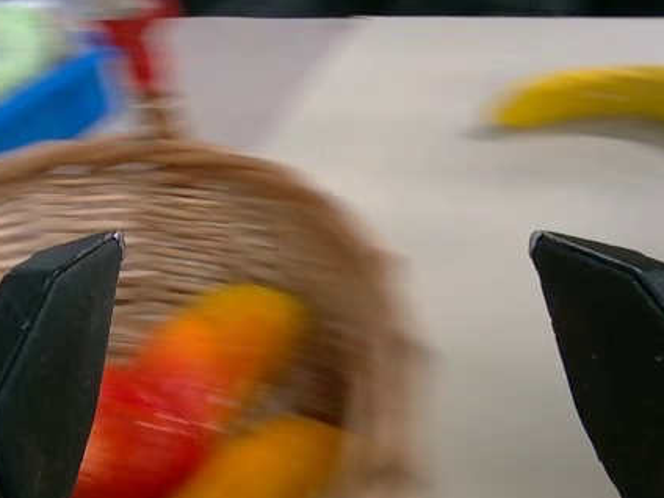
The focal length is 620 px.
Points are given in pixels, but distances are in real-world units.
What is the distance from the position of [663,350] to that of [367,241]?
0.383 feet

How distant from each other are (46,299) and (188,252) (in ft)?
0.58

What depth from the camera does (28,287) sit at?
0.244 ft

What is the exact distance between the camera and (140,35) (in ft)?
0.62

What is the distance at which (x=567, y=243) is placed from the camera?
0.10m

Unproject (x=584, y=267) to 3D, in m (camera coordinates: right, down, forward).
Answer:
(0.036, 0.003, 0.092)

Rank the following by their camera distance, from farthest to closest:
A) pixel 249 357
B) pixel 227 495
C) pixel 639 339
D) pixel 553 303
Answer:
pixel 249 357
pixel 227 495
pixel 553 303
pixel 639 339

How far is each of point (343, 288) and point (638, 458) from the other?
11.5 centimetres

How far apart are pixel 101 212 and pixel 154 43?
3.08 inches

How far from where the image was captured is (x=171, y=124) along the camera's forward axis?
0.22 m

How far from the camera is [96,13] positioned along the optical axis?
183 millimetres

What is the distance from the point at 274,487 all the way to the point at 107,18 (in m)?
0.14

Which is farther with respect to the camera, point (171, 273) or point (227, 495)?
point (171, 273)

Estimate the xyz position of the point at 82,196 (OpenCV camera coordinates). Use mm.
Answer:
(-99, -21, 237)

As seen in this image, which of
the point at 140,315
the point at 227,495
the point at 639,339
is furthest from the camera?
the point at 140,315

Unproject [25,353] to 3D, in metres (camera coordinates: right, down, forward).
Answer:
(-0.034, 0.012, 0.066)

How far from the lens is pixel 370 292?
0.571 ft

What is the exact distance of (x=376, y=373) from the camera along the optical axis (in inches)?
5.80

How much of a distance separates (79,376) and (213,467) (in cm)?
9.7

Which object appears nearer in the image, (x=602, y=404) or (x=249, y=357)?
(x=602, y=404)

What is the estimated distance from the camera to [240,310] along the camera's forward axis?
21.4 centimetres

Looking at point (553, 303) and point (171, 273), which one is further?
point (171, 273)

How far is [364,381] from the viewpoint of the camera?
149mm
